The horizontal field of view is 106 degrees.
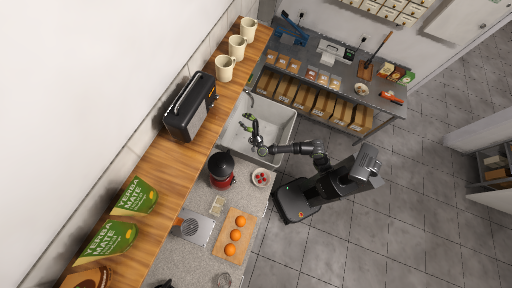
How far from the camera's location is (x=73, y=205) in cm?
51.9

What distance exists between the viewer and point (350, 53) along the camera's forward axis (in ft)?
6.718

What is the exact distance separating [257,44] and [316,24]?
4.644 feet

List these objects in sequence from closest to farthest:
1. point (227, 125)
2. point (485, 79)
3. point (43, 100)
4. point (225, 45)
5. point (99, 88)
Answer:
point (43, 100)
point (99, 88)
point (225, 45)
point (227, 125)
point (485, 79)

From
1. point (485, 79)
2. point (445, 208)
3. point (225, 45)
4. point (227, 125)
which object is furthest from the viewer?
point (485, 79)

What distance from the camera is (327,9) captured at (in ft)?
6.338

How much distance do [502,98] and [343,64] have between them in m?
3.882

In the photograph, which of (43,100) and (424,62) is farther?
(424,62)

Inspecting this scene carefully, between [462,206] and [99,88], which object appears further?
[462,206]

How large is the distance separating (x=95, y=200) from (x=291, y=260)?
6.343ft

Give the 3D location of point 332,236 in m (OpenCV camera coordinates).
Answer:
(0.845, 1.021, 2.143)

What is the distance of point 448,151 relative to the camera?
2.872 metres

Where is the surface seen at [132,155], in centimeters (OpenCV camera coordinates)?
(-42.9, 4.0, 67.5)

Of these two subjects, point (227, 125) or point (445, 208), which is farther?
point (445, 208)

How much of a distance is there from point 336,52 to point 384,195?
1823 millimetres

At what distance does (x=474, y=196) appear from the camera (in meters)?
2.496

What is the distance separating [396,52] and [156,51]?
240.0cm

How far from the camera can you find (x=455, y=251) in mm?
2280

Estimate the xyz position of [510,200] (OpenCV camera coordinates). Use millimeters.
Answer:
(3040, 675, 2319)

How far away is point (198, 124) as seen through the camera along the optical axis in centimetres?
75.3

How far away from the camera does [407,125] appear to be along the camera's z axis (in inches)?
116.45

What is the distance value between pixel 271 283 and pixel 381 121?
2632 millimetres

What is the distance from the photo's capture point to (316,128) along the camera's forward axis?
2.689m
